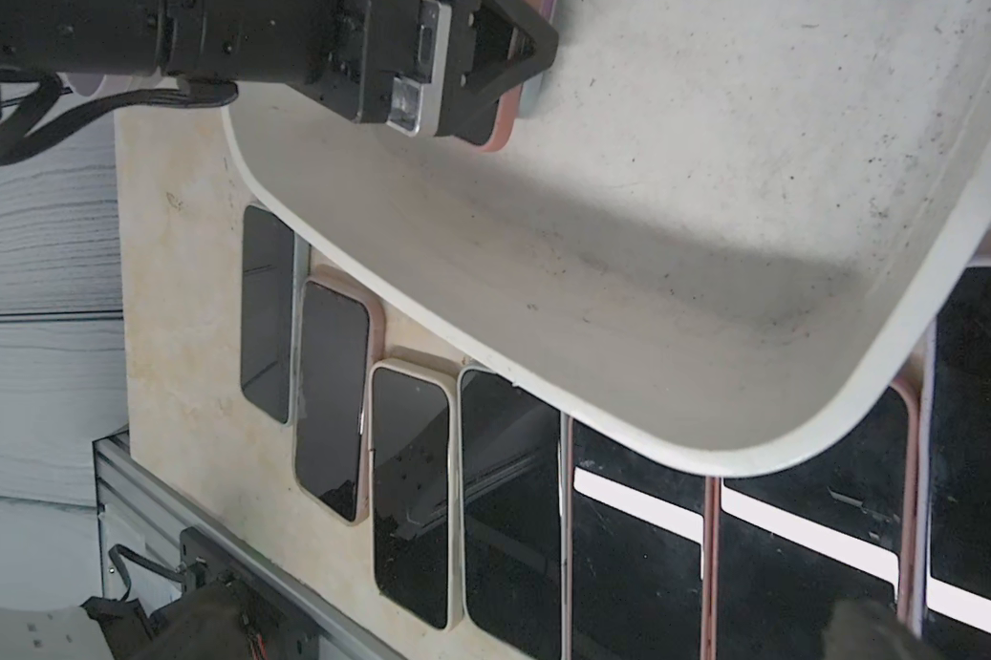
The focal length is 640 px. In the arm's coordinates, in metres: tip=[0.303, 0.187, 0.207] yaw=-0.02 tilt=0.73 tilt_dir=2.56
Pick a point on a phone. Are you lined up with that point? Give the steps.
Phone: at (515, 475)
Where the gripper would land if lowered straight down: (807, 374)
Error right in the picture: about -0.162 m
Error up in the picture: about -0.095 m
Picture right, in the arm's axes = (cos(yaw), sin(yaw)) = (cos(-0.02), sin(-0.02)) = (1.000, -0.020)
Picture up, in the arm's axes = (-sin(yaw), cos(yaw)) = (0.020, 1.000)
Move = error right * picture right + error up * picture up = -0.162 * (1.000, -0.020) + (-0.095) * (0.020, 1.000) = (-0.164, -0.092) m
New position = tip + move = (0.303, 0.187) + (-0.164, -0.092) = (0.139, 0.095) m
Length of the move = sqrt((-0.164)^2 + (-0.092)^2) = 0.188 m
Lined up (within 0.02 m)? 0.188 >= 0.02, so no
